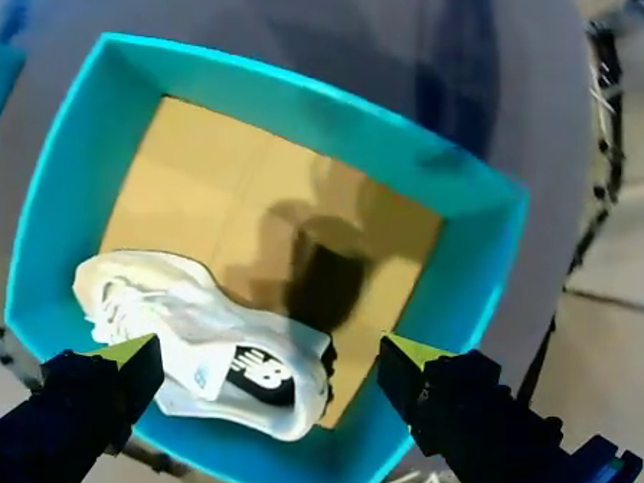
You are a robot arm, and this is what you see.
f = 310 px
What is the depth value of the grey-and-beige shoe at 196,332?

approx. 21.1cm

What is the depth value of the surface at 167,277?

approx. 26.2cm

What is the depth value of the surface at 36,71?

approx. 29.4cm

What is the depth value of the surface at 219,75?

approx. 20.0cm

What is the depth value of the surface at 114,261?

approx. 25.2cm

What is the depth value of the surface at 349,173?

approx. 31.5cm

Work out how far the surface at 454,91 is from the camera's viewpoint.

approx. 32.1cm

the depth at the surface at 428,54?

approx. 31.8cm

